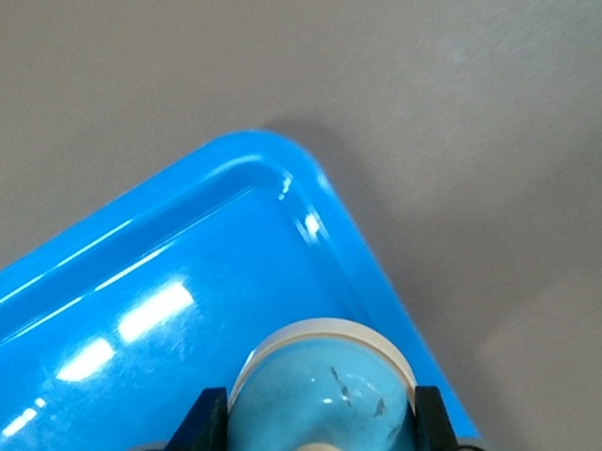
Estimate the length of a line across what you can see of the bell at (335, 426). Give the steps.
Actual size ≈ 5.1 cm
Edges: (228, 426), (414, 426)
Size in the image = 414 − 228 = 186 px
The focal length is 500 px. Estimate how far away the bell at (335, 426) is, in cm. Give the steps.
Depth = focal length × actual size ÷ size in the image = 500 × 5.1 ÷ 186 = 13.7 cm
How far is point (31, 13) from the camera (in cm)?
24.4
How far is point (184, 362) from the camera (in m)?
0.251
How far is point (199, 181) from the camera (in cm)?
21.5
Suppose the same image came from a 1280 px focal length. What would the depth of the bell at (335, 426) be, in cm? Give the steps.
Depth = focal length × actual size ÷ size in the image = 1280 × 5.1 ÷ 186 = 35.1 cm
